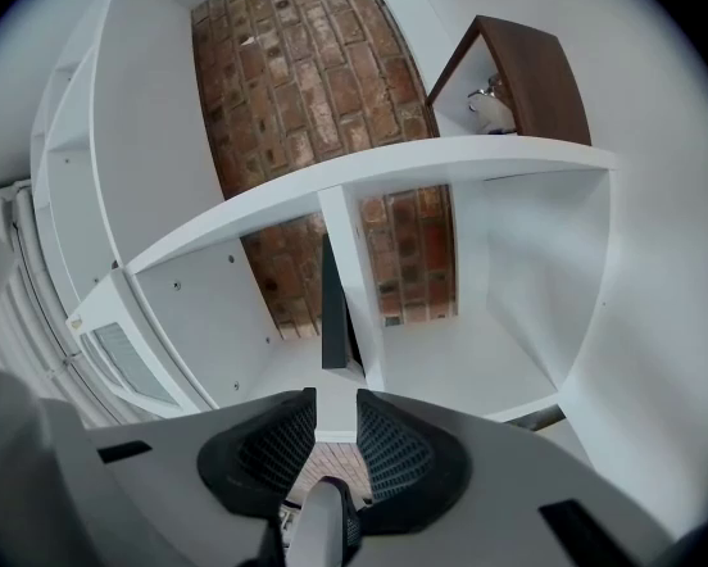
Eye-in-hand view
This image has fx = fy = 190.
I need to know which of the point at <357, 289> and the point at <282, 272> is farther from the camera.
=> The point at <282, 272>
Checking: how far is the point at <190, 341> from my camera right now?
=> Roughly 198 millimeters
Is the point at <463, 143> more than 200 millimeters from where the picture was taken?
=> Nope
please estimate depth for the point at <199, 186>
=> Roughly 269 millimeters
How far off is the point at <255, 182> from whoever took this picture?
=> Roughly 377 millimeters
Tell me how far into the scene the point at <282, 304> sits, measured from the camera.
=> Roughly 490 millimeters
